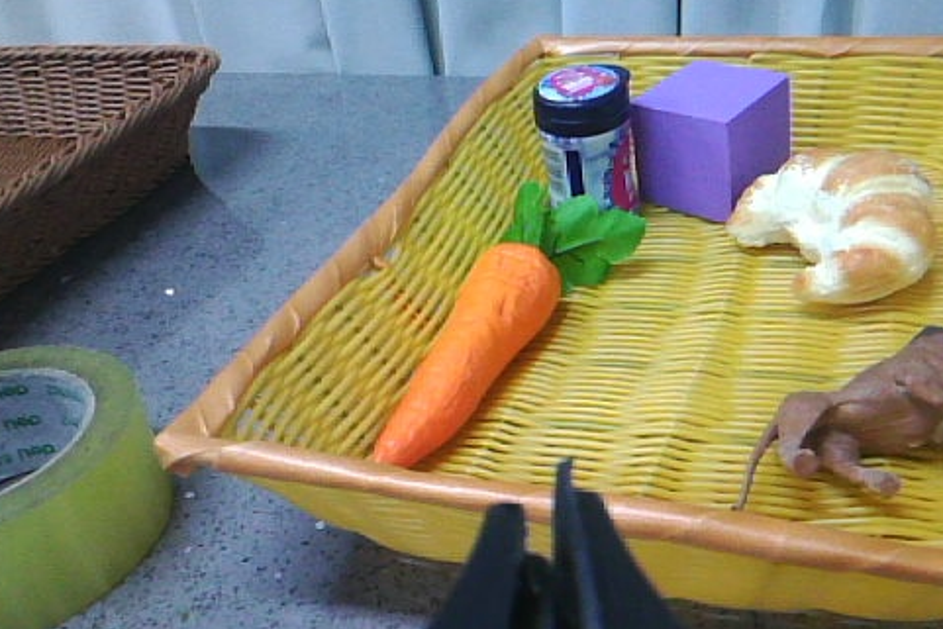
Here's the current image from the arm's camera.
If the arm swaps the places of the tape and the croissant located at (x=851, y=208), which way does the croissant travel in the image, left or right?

Left

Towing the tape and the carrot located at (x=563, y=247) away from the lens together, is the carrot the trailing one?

No

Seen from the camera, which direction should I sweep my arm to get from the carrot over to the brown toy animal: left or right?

Right

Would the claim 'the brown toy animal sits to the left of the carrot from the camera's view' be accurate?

No

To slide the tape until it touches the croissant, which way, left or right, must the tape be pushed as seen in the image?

Right

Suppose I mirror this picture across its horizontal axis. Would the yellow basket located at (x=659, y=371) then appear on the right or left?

Right

